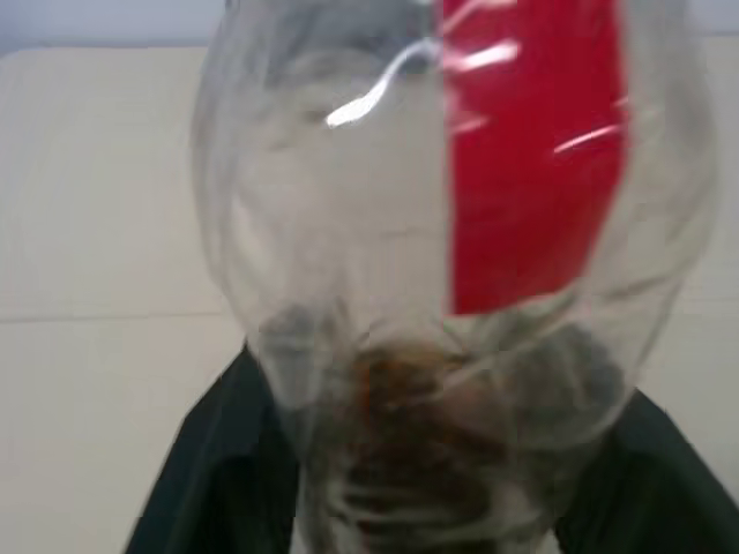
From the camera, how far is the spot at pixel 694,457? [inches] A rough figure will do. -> ~3 inches.
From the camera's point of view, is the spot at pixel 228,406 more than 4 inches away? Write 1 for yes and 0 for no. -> 0
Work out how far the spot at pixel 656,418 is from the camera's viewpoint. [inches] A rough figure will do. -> ~3 inches.
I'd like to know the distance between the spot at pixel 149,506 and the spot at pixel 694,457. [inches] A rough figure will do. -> ~3 inches.
